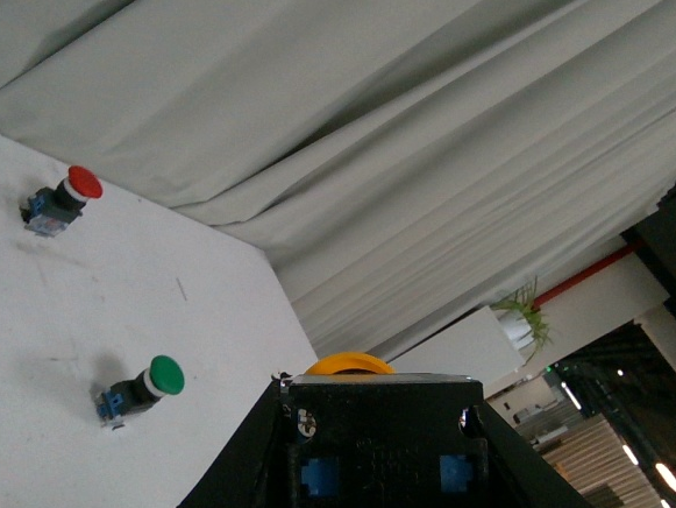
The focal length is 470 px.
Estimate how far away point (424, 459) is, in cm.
7.7
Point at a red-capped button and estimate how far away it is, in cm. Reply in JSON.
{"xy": [85, 183], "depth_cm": 45.7}
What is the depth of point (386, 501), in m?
0.075
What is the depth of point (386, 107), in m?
0.704
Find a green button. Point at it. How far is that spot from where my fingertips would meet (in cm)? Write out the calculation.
Where the fingertips would meet: at (365, 382), depth ≈ 10.2 cm
Green button: at (165, 373), depth ≈ 40.7 cm
Ahead = object depth − fingertip depth = 40.7 − 10.2 = 30.5 cm
Right of the fingertips ≈ -14.9 cm
Down from the fingertips ≈ 5.7 cm
Distance = √(ahead² + right² + down²) = √(30.5² + (-14.9)² + 5.7²) = 34.4 cm
